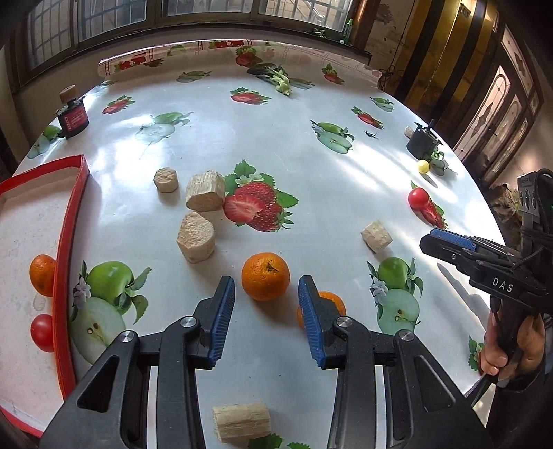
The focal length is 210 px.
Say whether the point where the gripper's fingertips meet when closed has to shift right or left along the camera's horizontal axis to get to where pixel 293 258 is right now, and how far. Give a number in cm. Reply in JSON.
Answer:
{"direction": "right", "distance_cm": 2.4}

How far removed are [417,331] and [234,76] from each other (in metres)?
0.590

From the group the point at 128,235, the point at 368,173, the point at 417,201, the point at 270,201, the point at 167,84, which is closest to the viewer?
the point at 128,235

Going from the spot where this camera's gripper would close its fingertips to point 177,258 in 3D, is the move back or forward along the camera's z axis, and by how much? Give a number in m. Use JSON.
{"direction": "forward", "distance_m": 0.033}

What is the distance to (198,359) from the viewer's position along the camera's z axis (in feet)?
0.216

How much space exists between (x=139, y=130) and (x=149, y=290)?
244 mm

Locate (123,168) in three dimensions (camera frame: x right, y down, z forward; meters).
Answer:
(-0.173, -0.071, 0.210)

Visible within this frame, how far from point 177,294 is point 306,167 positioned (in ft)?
0.655

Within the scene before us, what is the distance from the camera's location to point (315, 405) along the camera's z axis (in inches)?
4.48

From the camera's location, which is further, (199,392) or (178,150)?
(178,150)

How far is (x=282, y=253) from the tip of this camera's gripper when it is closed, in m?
0.055

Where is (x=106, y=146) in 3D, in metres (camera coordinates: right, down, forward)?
(-0.230, -0.116, 0.229)

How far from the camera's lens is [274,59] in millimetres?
477

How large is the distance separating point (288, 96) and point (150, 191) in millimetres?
341

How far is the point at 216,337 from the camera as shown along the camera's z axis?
0.077m

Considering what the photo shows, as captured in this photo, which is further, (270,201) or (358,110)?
(358,110)

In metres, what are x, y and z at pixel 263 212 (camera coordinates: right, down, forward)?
(-0.003, -0.013, 0.203)

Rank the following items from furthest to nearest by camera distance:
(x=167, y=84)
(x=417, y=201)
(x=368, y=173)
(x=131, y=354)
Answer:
(x=167, y=84) → (x=368, y=173) → (x=417, y=201) → (x=131, y=354)

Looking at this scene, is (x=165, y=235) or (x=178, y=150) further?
(x=178, y=150)

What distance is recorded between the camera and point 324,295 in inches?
5.56

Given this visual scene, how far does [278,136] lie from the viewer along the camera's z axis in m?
0.280

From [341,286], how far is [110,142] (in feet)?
1.144

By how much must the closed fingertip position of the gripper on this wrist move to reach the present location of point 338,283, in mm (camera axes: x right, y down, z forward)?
(63, 15, 43)

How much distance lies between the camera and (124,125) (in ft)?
0.859

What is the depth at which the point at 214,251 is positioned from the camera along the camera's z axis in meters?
0.173

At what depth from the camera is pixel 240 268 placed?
168mm

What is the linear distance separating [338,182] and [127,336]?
0.253 metres
